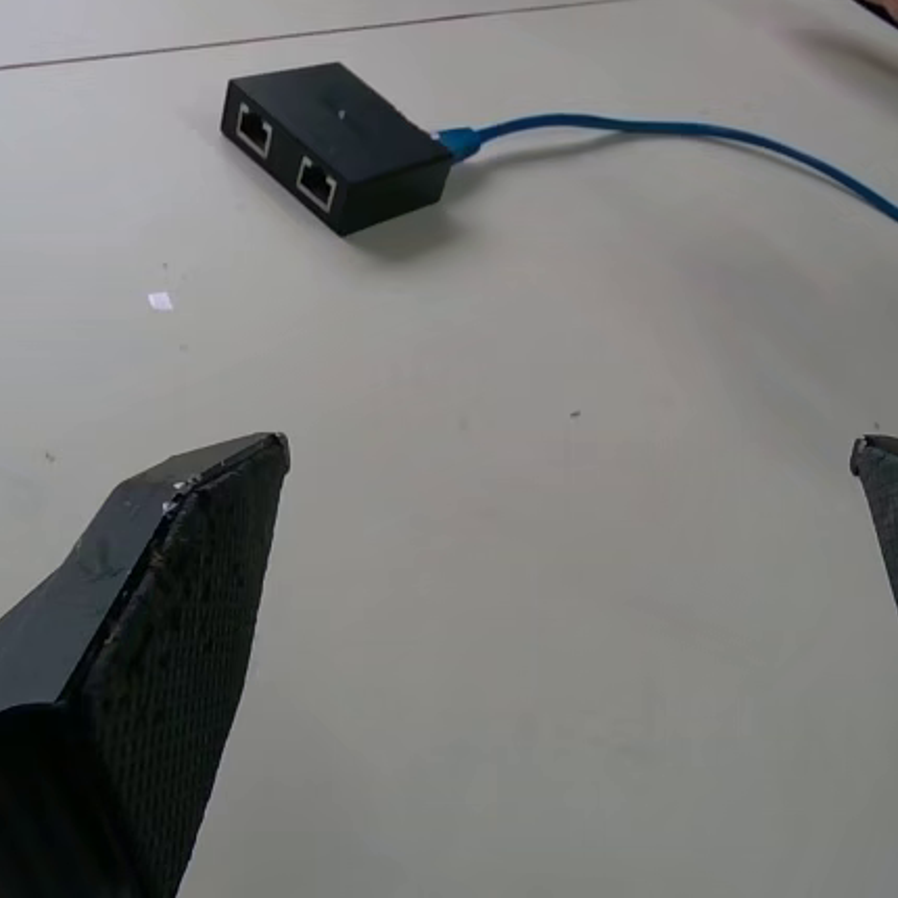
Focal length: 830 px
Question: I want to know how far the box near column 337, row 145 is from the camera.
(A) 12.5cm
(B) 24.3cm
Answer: B

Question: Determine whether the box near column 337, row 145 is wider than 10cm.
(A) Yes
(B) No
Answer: B

